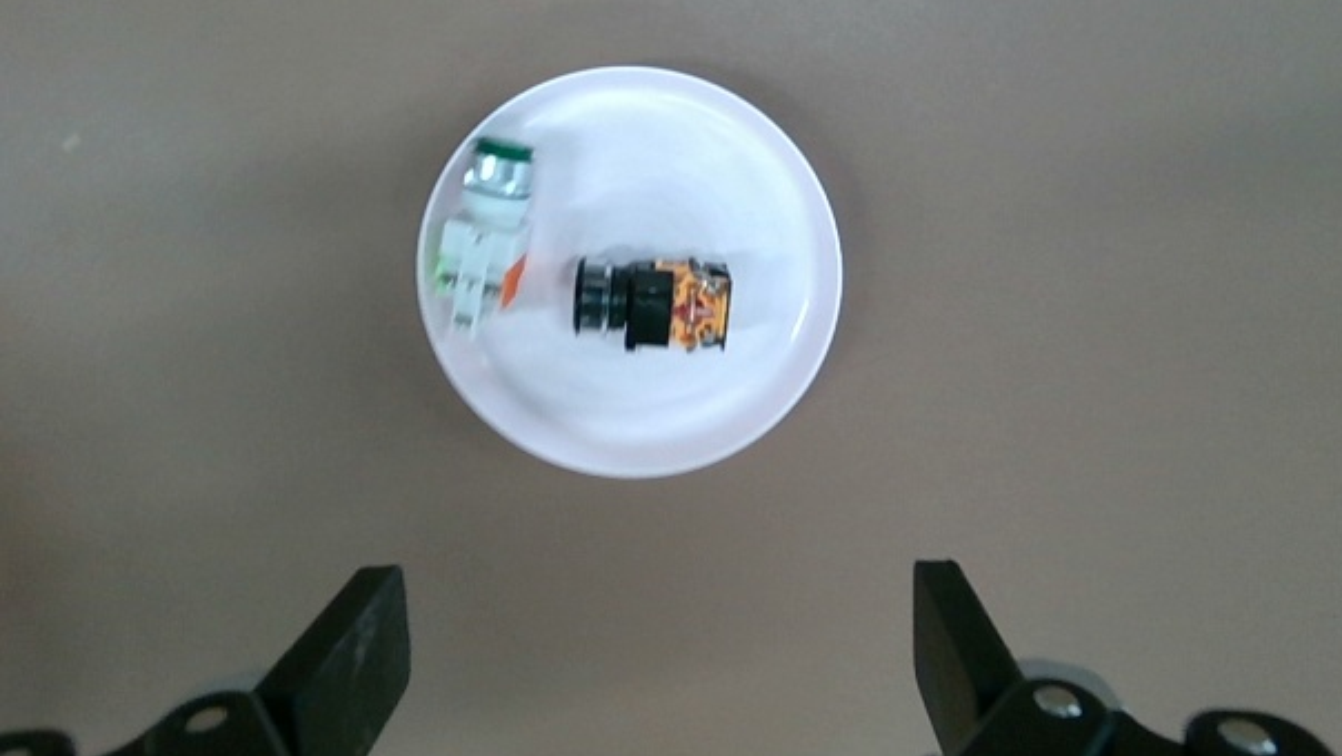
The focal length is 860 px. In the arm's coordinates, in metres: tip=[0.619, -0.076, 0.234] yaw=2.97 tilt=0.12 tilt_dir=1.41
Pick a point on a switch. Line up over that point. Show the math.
Switch: pixel (656, 305)
Going straight down, the gripper lands at: (684, 292)
Gap right in the picture ≈ -0.012 m
Gap up in the picture ≈ -0.005 m
Picture right, in the arm's axes = (cos(yaw), sin(yaw)) = (cos(2.97), sin(2.97)) = (-0.985, 0.171)
Picture up, in the arm's axes = (-sin(yaw), cos(yaw)) = (-0.171, -0.985)
Move = gap right × picture right + gap up × picture up = -0.012 × (-0.985, 0.171) + (-0.005) × (-0.171, -0.985) = (0.013, 0.003) m
New position = tip + move = (0.619, -0.076) + (0.013, 0.003) = (0.632, -0.073) m
Distance to move = √(0.013² + 0.003²) = 0.013 m
Lined up before the move (within 0.02 m)? 0.013 < 0.02, so yes
